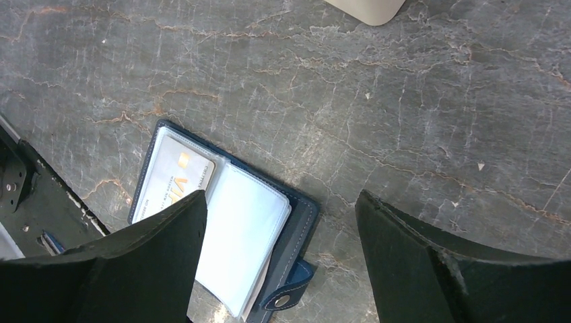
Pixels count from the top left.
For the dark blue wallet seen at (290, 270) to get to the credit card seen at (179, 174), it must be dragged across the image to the left.
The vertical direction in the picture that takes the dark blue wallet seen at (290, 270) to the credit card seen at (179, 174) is up.
